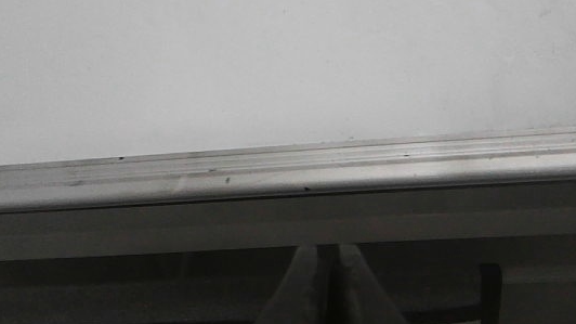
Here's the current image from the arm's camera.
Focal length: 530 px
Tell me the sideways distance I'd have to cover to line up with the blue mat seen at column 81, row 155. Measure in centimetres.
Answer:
No blue mat in this image.
